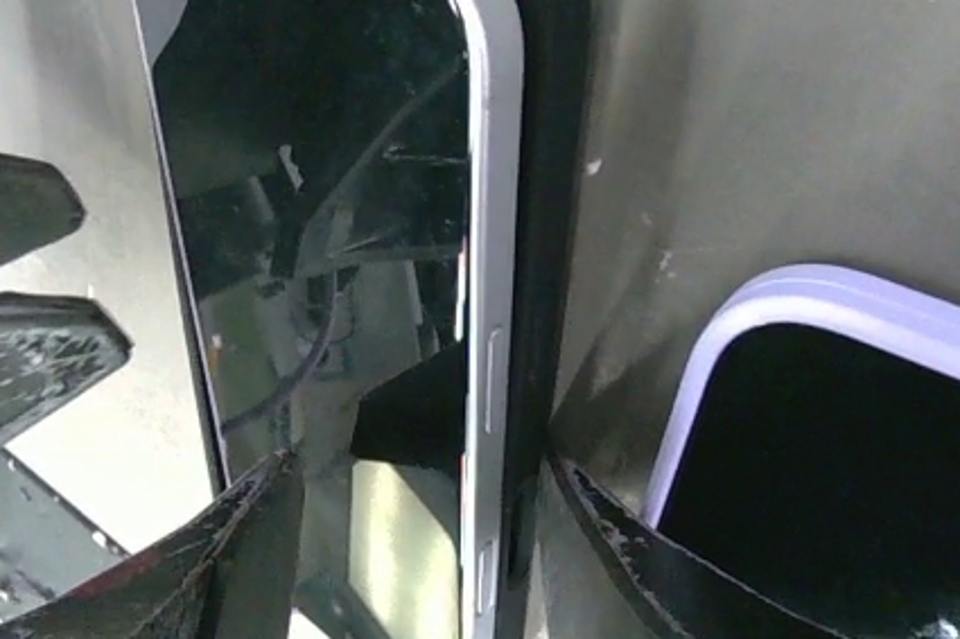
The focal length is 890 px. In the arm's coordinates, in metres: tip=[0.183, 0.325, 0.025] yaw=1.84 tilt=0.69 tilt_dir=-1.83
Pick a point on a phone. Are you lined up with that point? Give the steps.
Phone: at (369, 156)
Where the gripper would land if it went straight down: (420, 470)
Error right in the picture ≈ -0.004 m
Error up in the picture ≈ 0.055 m
Picture right, in the arm's axes = (cos(yaw), sin(yaw)) = (cos(1.84), sin(1.84)) = (-0.266, 0.964)
Picture up, in the arm's axes = (-sin(yaw), cos(yaw)) = (-0.964, -0.266)
Move = error right * picture right + error up * picture up = -0.004 * (-0.266, 0.964) + 0.055 * (-0.964, -0.266) = (-0.052, -0.018) m
Target = tip + move = (0.183, 0.325) + (-0.052, -0.018) = (0.131, 0.307) m
Distance to move = sqrt((-0.052)^2 + (-0.018)^2) = 0.055 m
Lined up (within 0.02 m)? 0.055 >= 0.02, so no
